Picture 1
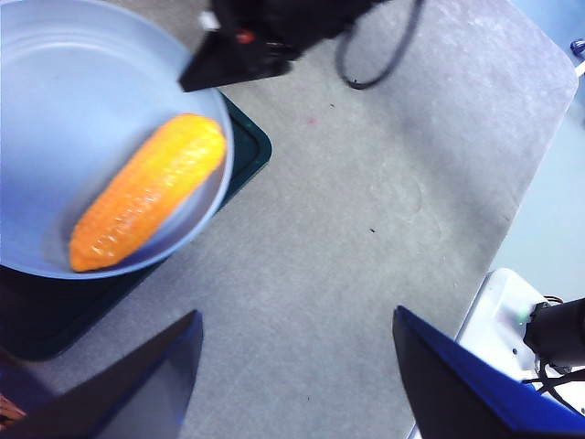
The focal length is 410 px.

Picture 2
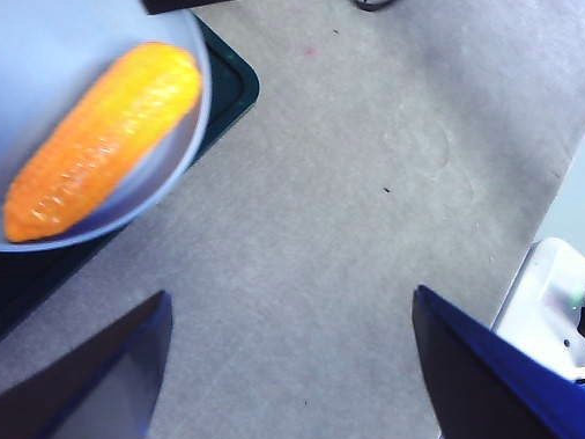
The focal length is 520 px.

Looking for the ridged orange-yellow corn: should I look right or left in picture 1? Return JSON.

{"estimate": "left"}

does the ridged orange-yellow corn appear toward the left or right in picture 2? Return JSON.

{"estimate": "left"}

